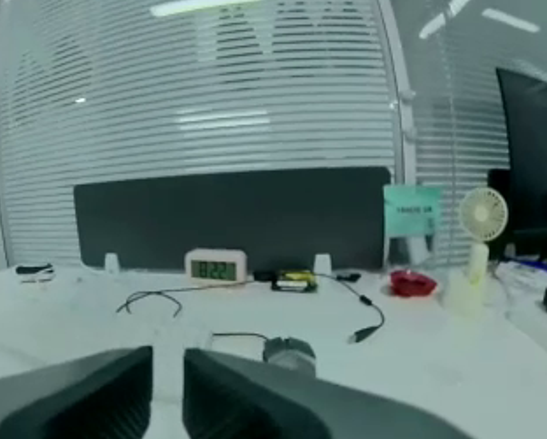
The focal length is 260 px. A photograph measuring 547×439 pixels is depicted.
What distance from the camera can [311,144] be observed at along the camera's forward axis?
674 millimetres

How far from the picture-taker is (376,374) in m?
0.323

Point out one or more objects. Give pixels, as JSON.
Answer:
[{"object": "mouse", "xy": [290, 355]}]

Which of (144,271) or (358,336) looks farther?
(144,271)

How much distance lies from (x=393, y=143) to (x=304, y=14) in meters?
0.401

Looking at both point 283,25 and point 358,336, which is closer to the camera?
point 358,336

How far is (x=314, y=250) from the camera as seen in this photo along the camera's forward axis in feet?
2.117

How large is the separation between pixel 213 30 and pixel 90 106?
0.410 m

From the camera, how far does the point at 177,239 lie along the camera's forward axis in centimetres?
61.0

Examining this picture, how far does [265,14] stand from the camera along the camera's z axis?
62.5cm

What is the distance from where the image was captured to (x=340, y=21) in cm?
64.8

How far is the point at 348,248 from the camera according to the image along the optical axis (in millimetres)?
653

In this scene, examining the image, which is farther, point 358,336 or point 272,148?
point 272,148

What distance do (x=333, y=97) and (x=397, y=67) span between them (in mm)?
181

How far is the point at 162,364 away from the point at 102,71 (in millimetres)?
768

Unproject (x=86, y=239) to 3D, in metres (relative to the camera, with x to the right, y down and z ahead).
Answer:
(-0.491, 0.058, 0.584)

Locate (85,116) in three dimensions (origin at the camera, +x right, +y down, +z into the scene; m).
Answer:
(-0.518, -0.308, 0.593)

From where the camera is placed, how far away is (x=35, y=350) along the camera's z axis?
0.771 ft
